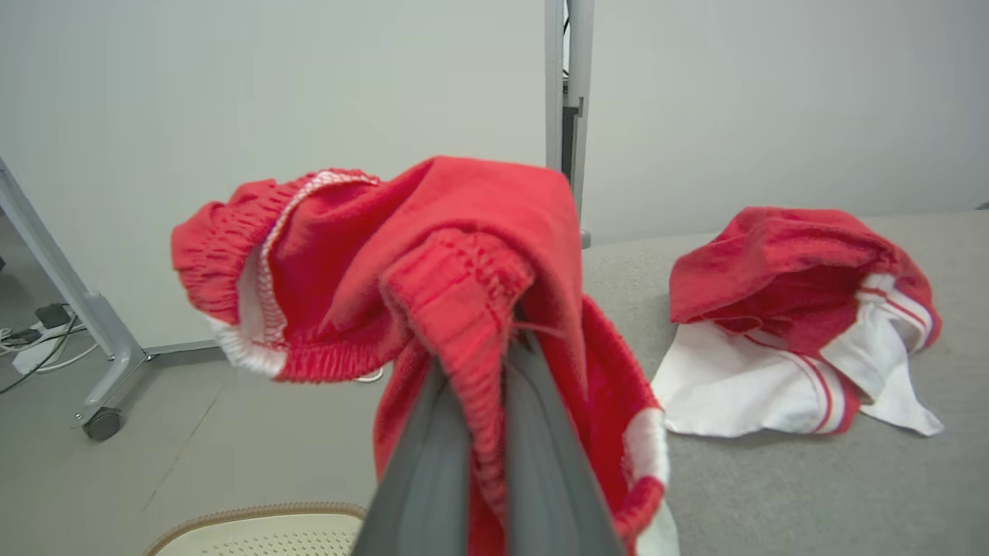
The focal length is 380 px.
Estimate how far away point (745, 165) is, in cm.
74.4
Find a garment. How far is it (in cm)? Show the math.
Location: (801, 300)
Edges: (796, 209), (797, 431)
Apparent span = sqrt((797 - 796)^2 + (431 - 209)^2) = 222 px
True span ≈ 13.8 cm
Depth = focal length * true span / apparent span = 380 * 13.8 / 222 = 23.6 cm
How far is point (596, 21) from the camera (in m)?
0.593
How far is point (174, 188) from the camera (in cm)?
66.1
